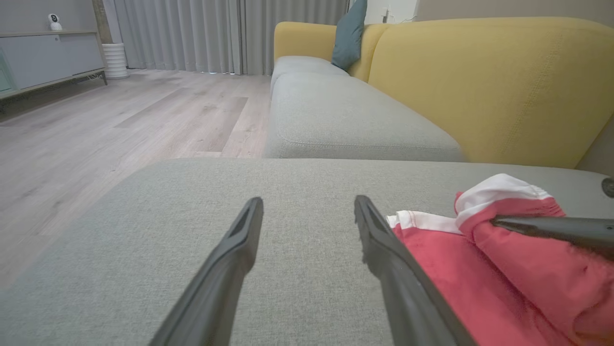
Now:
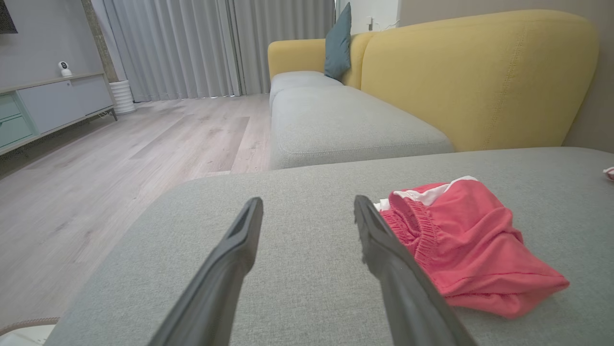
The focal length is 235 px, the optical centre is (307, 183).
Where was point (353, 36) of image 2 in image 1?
[366, 26]
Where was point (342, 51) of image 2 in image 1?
[353, 40]
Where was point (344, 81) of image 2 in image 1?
[351, 72]
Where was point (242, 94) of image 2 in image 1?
[242, 73]
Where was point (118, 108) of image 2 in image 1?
[109, 72]
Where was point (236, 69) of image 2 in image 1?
[239, 46]
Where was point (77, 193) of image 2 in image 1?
[52, 158]
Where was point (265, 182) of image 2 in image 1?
[257, 172]
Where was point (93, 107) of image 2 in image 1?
[82, 67]
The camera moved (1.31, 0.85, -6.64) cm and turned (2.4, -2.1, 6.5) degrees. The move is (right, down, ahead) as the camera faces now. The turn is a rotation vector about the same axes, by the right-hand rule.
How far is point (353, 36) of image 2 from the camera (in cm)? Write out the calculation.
Same point in image 1: (366, 26)
Lens distortion: small
With the camera's turn undone = (366, 26) rotated by (-2.4, 2.1, -6.5) degrees = (356, 33)
Disparity in x = 356 − 353 = 3 px, too small to triangulate
Depth by eye ≈ 178.6 cm
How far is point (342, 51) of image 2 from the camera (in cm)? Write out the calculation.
Same point in image 1: (353, 40)
Lens distortion: small
With the camera's turn undone = (353, 40) rotated by (-2.4, 2.1, -6.5) degrees = (345, 48)
Disparity in x = 345 − 342 = 3 px, too small to triangulate
Depth by eye ≈ 172.1 cm
